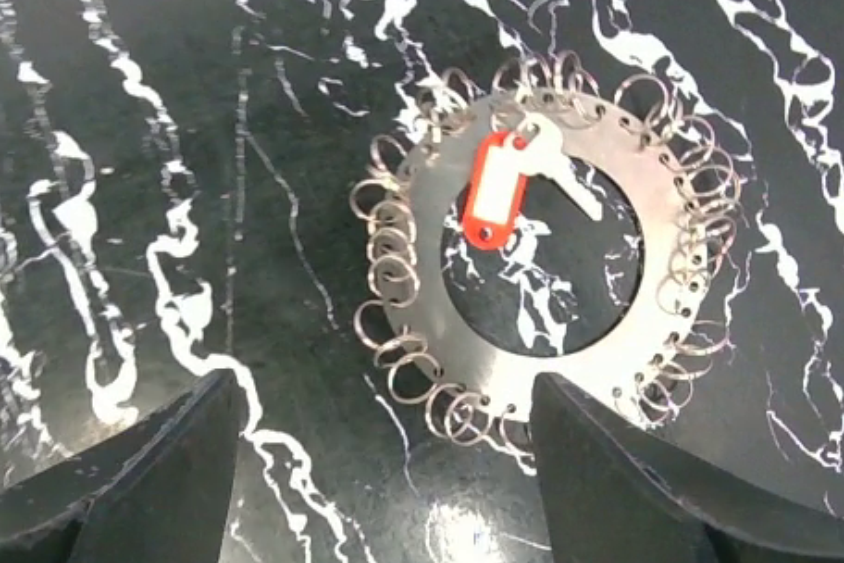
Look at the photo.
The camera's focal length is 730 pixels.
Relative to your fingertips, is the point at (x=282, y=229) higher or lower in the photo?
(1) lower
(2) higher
(2)
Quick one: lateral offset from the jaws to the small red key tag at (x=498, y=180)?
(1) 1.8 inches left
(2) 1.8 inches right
(2)
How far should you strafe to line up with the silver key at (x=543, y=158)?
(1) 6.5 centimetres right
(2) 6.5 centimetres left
(1)
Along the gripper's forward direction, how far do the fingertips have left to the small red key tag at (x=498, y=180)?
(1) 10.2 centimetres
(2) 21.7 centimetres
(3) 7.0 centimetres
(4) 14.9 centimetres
(4)
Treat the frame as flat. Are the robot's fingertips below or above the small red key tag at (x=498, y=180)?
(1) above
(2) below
(2)
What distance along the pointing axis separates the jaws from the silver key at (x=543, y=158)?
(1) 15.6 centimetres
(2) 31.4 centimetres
(1)
